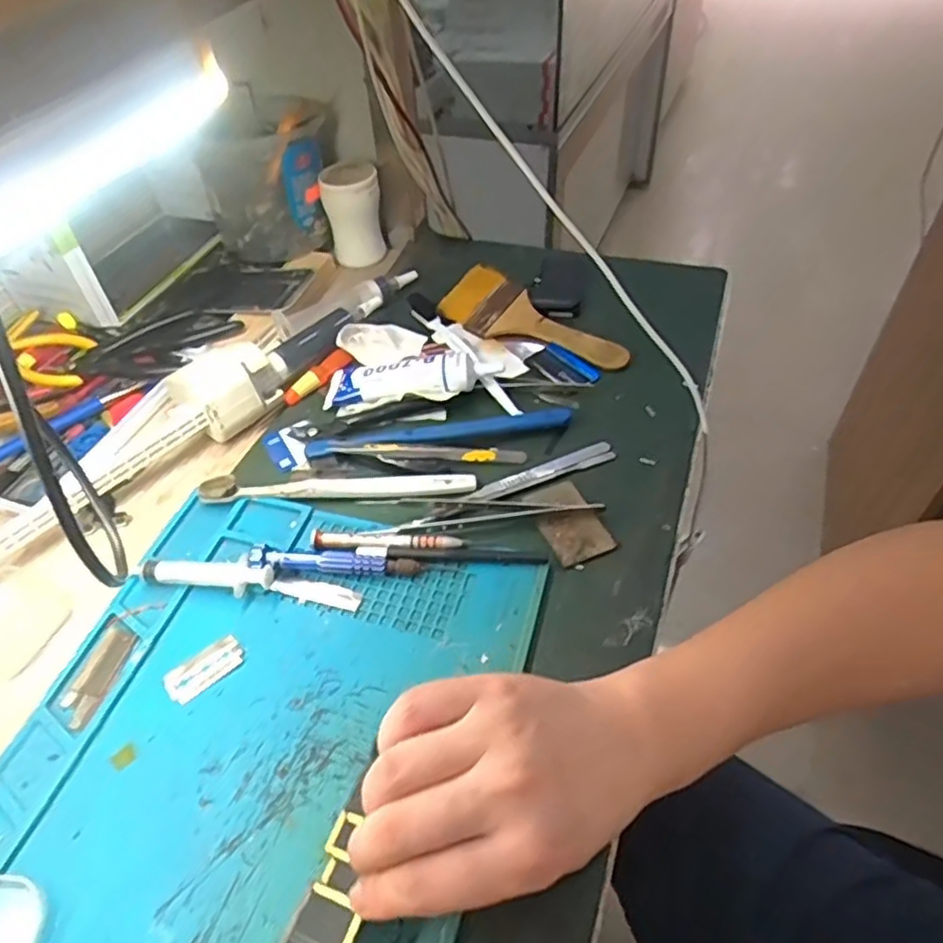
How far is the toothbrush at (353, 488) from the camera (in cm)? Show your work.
Opposite edges: (197, 489), (476, 483)
True size parallel to the image plane ≈ 18.7 cm
Size in the image = √((476 − 197)² + (489 − 483)²) = 279 px
Focal length ≈ 680 px
Distance = focal length × true size / size in the image = 680 × 18.7 / 279 = 45.6 cm
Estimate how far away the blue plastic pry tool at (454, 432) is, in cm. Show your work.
Opposite edges: (306, 447), (572, 418)
True size parallel to the image plane ≈ 18.8 cm
Size in the image = √((572 − 306)² + (447 − 418)²) = 268 px
Distance = focal length × true size / size in the image = 680 × 18.8 / 268 = 47.7 cm
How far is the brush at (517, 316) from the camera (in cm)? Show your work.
Opposite edges: (458, 281), (618, 370)
True size parallel to the image plane ≈ 15.1 cm
Size in the image = √((618 − 458)² + (370 − 281)²) = 183 px
Distance = focal length × true size / size in the image = 680 × 15.1 / 183 = 56.1 cm
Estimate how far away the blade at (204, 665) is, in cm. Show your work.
Opposite edges: (167, 694), (241, 645)
True size parallel to the image plane ≈ 5.0 cm
Size in the image = √((241 − 167)² + (694 − 645)²) = 89 px
Distance = focal length × true size / size in the image = 680 × 5.0 / 89 = 38.2 cm
